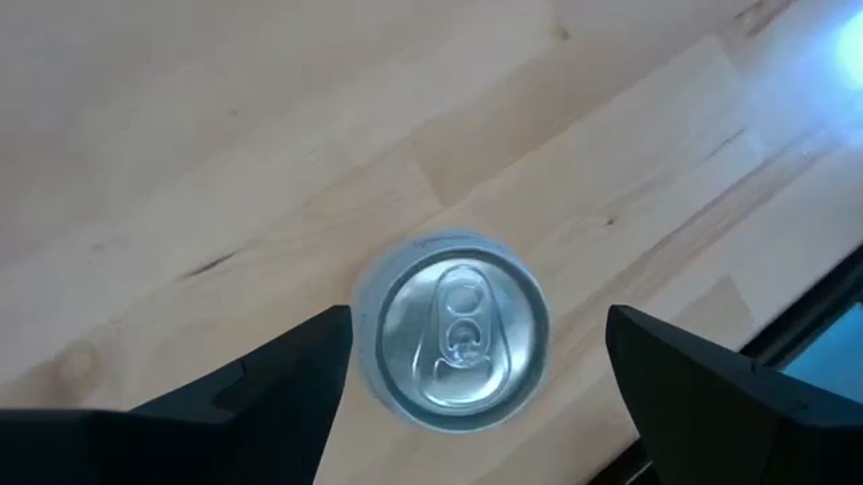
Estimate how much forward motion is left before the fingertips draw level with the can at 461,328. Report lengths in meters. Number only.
0.016

